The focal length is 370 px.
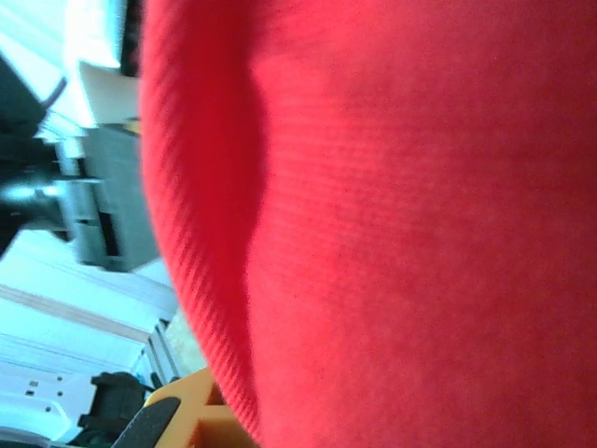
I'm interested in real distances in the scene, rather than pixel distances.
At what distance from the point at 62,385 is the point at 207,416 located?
0.49 meters

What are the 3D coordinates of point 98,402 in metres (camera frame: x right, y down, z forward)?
(-0.244, 0.223, 0.448)

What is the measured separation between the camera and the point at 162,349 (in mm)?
723

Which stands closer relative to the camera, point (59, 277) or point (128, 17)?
point (128, 17)

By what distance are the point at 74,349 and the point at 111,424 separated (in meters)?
0.37

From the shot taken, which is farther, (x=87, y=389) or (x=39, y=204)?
(x=87, y=389)

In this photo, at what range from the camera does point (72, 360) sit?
738 mm

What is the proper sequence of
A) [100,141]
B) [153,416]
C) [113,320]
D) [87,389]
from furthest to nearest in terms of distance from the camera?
[113,320] > [87,389] > [100,141] > [153,416]

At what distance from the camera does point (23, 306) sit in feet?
2.23

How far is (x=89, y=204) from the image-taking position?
0.515 feet

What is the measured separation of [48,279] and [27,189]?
59.6cm

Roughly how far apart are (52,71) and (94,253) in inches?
25.86

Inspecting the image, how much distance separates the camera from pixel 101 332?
0.76m

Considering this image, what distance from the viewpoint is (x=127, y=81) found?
0.18 meters

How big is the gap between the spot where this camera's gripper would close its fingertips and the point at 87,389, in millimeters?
474

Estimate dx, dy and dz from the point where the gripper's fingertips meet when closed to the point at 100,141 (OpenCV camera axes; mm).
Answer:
(-76, -65, 46)

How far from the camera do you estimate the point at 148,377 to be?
71.0 centimetres

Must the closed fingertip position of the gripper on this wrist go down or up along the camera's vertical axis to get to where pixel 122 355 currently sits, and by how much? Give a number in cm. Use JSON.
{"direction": "down", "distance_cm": 25.3}

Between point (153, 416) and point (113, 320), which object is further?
point (113, 320)

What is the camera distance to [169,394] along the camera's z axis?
0.07 metres

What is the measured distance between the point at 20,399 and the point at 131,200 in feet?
1.32

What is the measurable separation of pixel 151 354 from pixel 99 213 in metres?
0.69

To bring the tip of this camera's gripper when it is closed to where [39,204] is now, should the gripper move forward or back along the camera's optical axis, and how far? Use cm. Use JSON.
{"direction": "forward", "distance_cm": 11.4}

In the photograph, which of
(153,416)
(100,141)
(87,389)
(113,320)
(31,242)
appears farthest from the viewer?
(113,320)

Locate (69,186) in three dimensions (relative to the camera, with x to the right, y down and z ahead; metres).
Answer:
(-0.100, -0.016, 0.160)

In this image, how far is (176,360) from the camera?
0.66m

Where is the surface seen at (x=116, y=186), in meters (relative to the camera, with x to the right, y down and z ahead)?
(-0.070, -0.014, 0.143)
